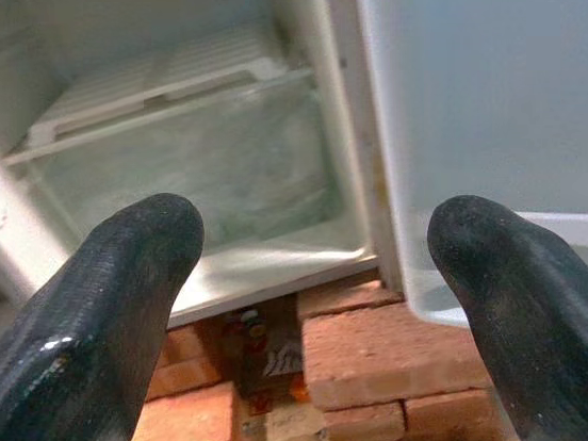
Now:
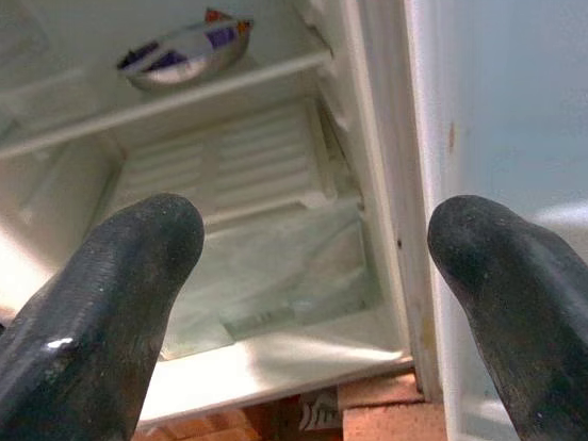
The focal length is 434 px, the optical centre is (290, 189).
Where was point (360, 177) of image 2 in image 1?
[307, 33]
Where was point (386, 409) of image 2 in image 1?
[349, 313]
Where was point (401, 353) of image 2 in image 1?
[363, 250]
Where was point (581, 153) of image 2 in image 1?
out of view
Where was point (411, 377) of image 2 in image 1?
[376, 282]
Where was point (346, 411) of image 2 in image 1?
[307, 320]
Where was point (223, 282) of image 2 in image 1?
[172, 178]
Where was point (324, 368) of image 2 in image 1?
[282, 272]
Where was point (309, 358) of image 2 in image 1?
[267, 265]
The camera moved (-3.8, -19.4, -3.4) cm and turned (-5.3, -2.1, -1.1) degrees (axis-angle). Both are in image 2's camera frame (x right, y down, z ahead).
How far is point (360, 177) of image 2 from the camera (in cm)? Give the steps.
In image 1: (307, 33)
Lens distortion: small
Corrected for the turn = (307, 33) rotated by (5.3, 2.1, 1.1) degrees = (327, -14)
Disparity in y = -14 − 177 = -191 px
Pixels from centre = -14 − 189 = -203 px
Depth = (focal length × move down − pixels from centre × move ahead) / disparity = (434 × (-19.4) − (-203) × (-3.4)) / (-191) = (-8419.6 − 690.2) / (-191) = -9109.8 / (-191) = 47.7 cm
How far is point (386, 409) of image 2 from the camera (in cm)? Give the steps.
In image 1: (349, 313)
Lens distortion: small
Corrected for the turn = (349, 313) rotated by (5.3, 2.1, 1.1) degrees = (362, 272)
Disparity in y = 272 − 409 = -137 px
Pixels from centre = 272 − 189 = 83 px
Depth = (focal length × move down − pixels from centre × move ahead) / disparity = (434 × (-19.4) − 83 × (-3.4)) / (-137) = (-8419.6 − (-282.2)) / (-137) = -8137.4 / (-137) = 59.4 cm
